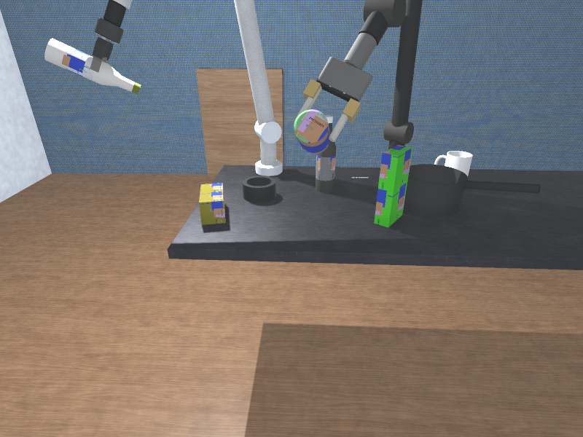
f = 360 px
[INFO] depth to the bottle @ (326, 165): 109.9 centimeters
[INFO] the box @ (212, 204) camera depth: 92.1 centimeters
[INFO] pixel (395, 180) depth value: 87.4 centimeters
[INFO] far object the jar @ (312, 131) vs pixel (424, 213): pixel (424, 213)
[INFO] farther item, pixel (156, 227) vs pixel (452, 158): pixel (156, 227)
